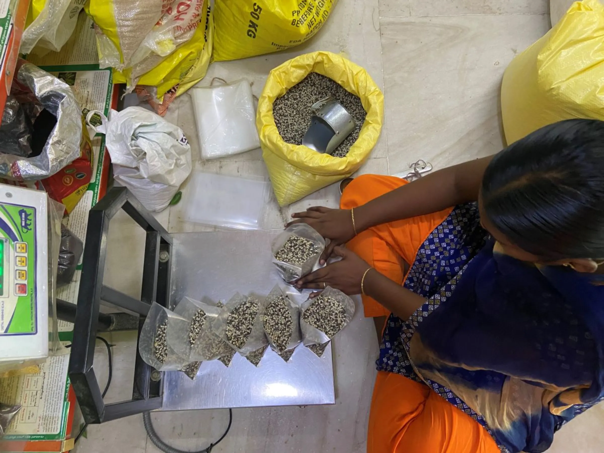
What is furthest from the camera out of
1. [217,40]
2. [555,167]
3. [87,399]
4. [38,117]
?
[217,40]

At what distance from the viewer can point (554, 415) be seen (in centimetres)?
71

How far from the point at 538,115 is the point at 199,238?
965mm

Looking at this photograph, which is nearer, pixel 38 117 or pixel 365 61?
pixel 38 117

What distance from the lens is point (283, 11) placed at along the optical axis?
1111 millimetres

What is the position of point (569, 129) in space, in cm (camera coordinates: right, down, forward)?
(30, -11, 44)

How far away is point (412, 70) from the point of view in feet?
4.45

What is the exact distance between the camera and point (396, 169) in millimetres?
1277

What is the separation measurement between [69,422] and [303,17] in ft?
4.24

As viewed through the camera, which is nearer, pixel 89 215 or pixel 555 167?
pixel 555 167

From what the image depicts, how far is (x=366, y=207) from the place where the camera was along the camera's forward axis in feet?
3.15

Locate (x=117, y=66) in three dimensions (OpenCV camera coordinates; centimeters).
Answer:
(-49, -43, 106)

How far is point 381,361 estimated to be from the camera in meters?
0.94

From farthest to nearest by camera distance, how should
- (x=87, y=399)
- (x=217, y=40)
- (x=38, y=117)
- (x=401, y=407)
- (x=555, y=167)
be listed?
1. (x=217, y=40)
2. (x=38, y=117)
3. (x=401, y=407)
4. (x=87, y=399)
5. (x=555, y=167)

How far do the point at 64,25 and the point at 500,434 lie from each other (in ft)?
4.55

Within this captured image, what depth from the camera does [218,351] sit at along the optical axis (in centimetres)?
87

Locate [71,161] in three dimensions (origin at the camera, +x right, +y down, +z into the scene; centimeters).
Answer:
(-60, -17, 104)

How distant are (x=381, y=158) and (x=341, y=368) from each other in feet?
2.18

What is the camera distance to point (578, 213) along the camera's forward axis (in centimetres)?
41

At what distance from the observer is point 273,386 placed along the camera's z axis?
949mm

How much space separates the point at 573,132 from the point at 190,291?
0.87 metres

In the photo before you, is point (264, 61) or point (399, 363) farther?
point (264, 61)

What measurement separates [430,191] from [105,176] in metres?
0.95
